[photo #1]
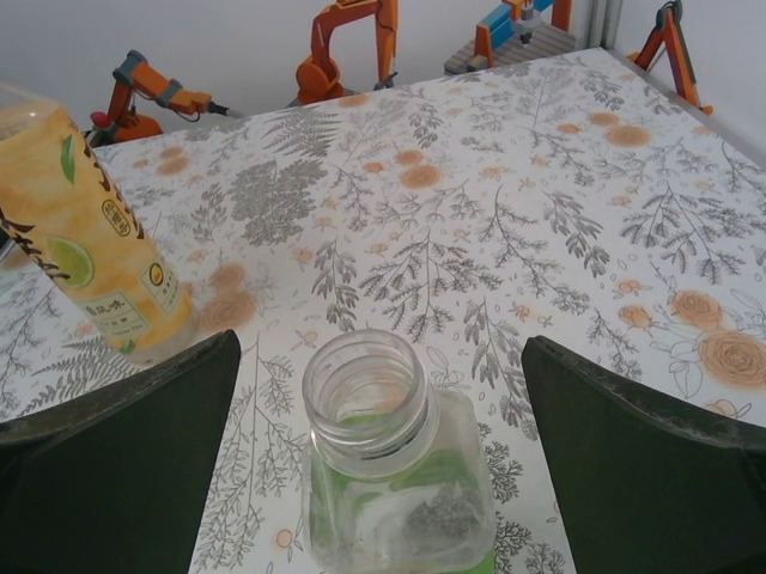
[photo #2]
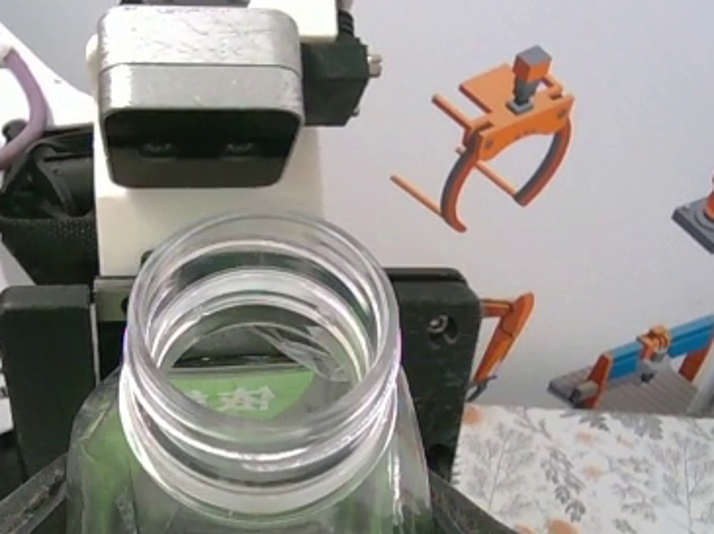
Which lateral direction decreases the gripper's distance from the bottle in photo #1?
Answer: left
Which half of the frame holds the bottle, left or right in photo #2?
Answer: left
